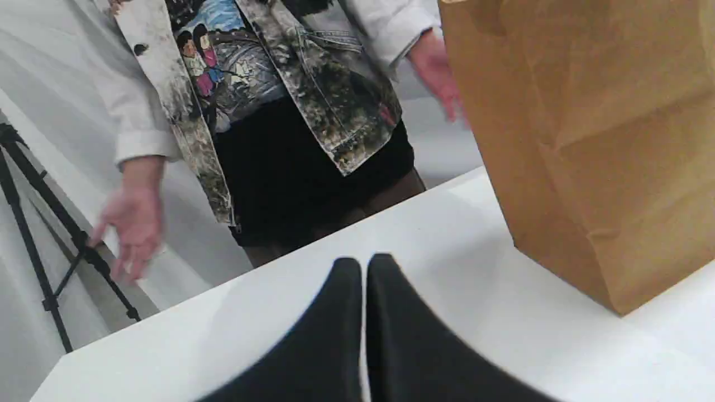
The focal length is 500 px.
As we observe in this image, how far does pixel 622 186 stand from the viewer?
1.126 ft

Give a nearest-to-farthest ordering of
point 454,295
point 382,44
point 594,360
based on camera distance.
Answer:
point 594,360, point 454,295, point 382,44

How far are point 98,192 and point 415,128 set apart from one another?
0.80 m

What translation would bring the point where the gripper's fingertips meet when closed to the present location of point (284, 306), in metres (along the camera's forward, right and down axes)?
(0.484, -0.083, 0.133)

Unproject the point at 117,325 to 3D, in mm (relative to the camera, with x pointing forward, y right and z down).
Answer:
(1407, -649, 426)

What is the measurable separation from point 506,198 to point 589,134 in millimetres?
145

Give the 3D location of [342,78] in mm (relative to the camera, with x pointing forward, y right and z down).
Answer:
(732, -14, -136)

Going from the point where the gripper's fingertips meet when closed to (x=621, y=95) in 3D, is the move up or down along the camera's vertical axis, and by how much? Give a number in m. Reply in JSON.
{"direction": "up", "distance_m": 0.078}

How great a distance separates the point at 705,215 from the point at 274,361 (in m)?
0.40

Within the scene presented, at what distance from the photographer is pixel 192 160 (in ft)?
2.59

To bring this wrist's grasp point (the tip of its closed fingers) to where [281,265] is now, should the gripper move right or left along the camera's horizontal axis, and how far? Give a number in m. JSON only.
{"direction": "left", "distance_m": 0.101}

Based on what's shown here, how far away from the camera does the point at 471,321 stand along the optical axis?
440mm

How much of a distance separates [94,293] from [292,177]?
3.009ft

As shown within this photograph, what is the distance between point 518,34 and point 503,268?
243 millimetres

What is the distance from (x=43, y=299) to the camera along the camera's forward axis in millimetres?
1321

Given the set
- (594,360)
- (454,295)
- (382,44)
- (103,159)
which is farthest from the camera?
(103,159)

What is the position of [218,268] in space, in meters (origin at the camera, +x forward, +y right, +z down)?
(1.292, -0.342, 0.249)

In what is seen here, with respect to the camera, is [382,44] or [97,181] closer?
[382,44]

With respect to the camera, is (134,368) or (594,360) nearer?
(594,360)

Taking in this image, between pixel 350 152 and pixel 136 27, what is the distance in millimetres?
354

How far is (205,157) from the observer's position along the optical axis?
779 mm

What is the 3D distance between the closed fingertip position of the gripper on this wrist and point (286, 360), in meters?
0.05

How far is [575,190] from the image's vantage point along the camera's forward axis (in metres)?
0.35

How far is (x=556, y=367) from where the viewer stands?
0.36 m

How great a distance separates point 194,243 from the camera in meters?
1.26

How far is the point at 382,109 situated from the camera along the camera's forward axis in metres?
0.78
